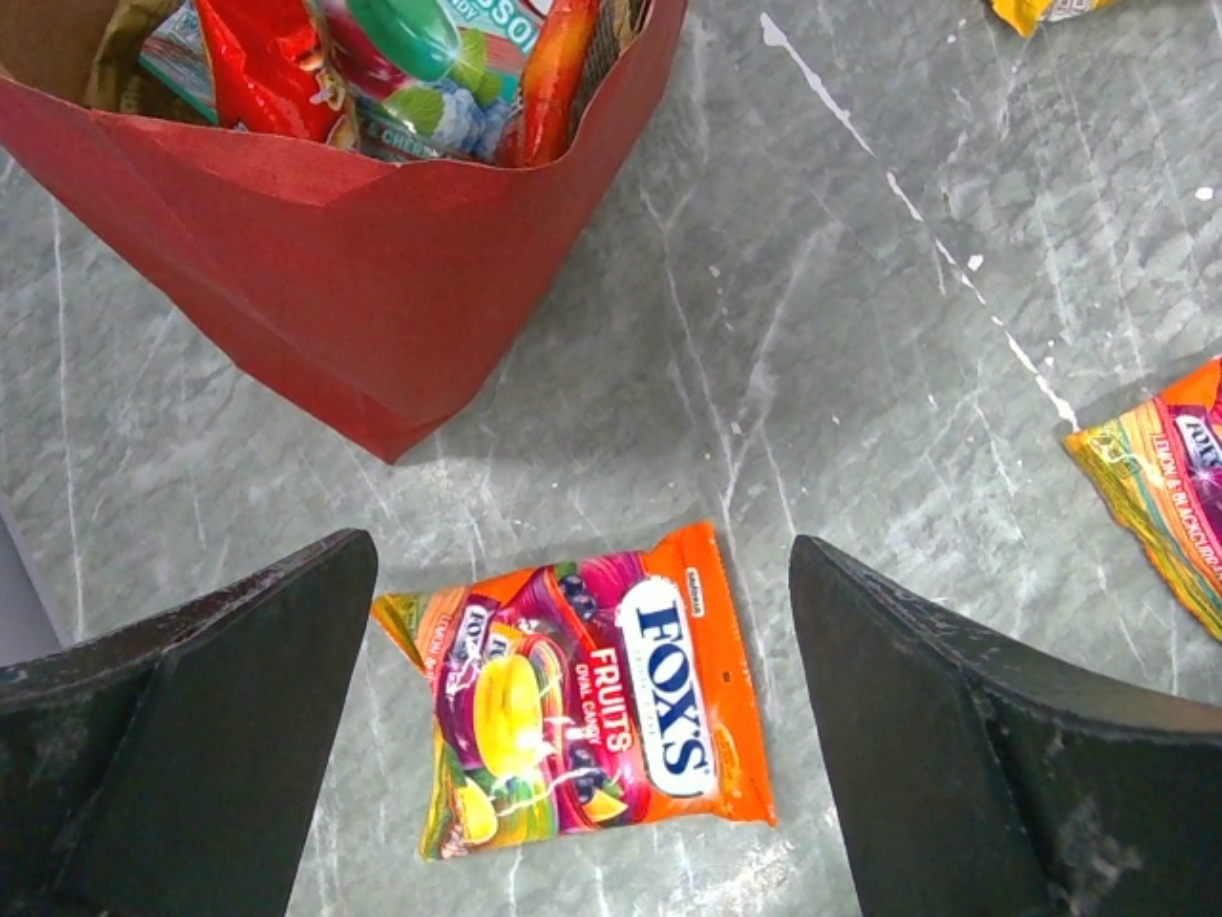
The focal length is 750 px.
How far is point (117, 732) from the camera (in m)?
0.07
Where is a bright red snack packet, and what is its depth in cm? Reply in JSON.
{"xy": [592, 679], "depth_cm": 33.5}
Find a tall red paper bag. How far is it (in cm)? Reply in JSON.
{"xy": [367, 285], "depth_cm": 19.1}
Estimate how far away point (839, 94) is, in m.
0.39
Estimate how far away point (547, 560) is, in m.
0.38
